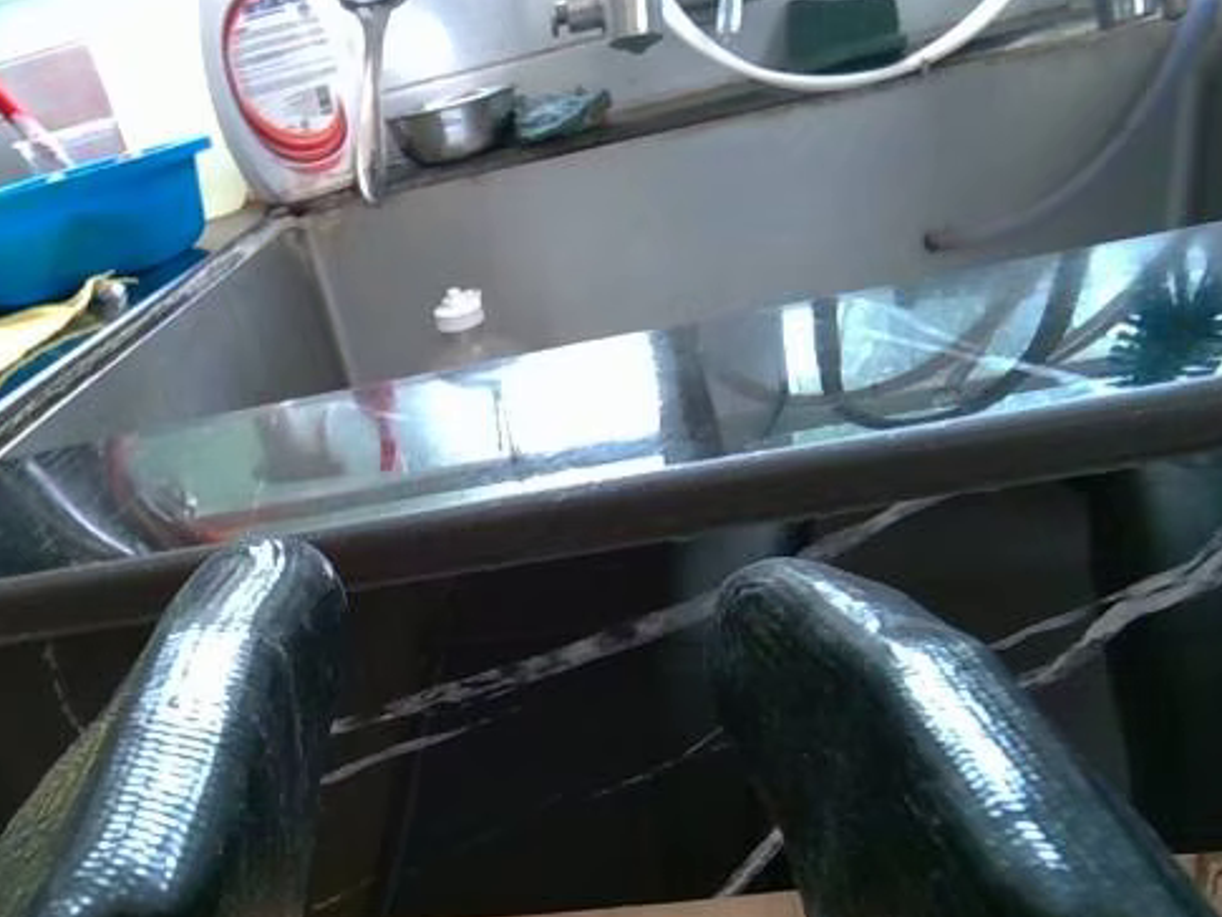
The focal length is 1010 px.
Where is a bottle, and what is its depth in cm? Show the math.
Position in the image: (278, 59)
Edges: (207, 65), (351, 65)
Size in pixels = 351 − 207 = 144 px
Physical size ≈ 8.7 cm
Distance from the camera = focal length × physical size ÷ size in pixels = 1010 × 8.7 ÷ 144 = 61.0 cm
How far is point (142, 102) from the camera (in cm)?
63.9
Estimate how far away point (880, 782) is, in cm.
6.9
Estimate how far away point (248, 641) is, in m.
0.075
